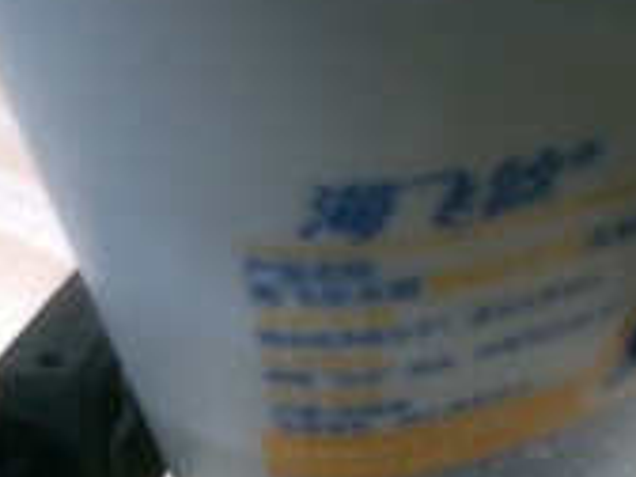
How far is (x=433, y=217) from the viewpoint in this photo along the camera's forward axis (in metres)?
0.046

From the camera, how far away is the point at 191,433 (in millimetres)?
65

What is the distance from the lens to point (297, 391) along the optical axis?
2.19 inches

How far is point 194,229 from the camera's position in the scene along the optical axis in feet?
0.159

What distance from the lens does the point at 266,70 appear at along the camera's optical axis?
0.132ft

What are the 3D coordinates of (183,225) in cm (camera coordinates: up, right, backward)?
(0.1, -0.8, -4.9)

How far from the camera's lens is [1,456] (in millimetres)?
72

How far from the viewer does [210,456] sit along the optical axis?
0.066 metres

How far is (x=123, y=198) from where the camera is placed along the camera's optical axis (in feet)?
0.165

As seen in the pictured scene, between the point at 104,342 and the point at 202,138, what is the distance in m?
0.038

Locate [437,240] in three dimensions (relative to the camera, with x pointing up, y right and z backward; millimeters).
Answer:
(0, 7, -47)

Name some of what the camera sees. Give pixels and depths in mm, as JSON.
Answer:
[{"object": "bottle", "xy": [418, 198], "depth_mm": 45}]

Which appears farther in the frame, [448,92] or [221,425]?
[221,425]

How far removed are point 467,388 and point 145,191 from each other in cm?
2.5

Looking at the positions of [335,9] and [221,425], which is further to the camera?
[221,425]
